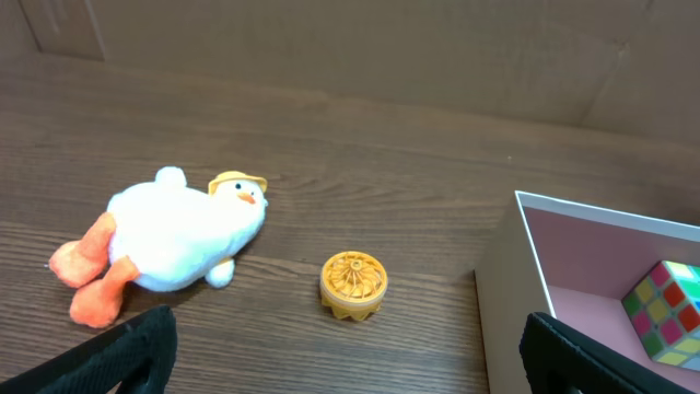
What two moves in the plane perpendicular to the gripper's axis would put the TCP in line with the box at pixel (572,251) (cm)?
Right 18.2 cm, down 9.4 cm
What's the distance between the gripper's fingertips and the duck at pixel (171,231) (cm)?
18.5 cm
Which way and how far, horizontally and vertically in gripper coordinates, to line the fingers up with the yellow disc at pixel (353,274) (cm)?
Right 0.2 cm, down 10.1 cm
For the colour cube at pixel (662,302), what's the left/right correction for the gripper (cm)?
Right 24.0 cm
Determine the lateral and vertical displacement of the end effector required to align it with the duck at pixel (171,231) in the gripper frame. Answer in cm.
Left 12.0 cm, down 5.2 cm
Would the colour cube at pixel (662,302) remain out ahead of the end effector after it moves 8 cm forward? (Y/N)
Y
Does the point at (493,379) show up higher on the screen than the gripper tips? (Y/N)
N
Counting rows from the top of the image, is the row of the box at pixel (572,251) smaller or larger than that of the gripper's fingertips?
Smaller
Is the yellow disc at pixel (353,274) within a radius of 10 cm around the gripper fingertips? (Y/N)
N
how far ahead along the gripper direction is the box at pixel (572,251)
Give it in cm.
17.1 cm
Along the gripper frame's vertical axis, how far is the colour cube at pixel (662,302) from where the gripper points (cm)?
Down 11.9 cm
